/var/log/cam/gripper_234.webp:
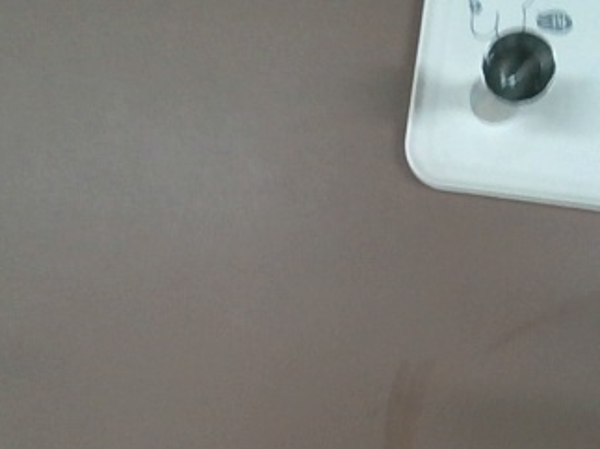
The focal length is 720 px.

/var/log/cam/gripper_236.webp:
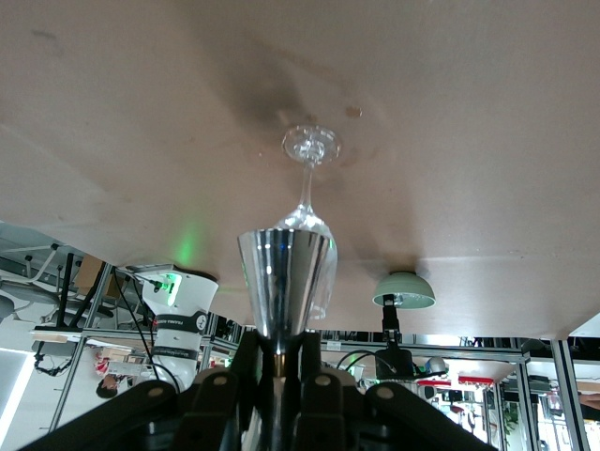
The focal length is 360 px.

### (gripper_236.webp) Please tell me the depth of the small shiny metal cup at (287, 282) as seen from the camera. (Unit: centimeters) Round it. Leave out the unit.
15

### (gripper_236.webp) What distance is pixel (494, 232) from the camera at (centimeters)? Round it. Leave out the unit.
58

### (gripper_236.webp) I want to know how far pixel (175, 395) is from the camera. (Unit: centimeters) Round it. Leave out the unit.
11

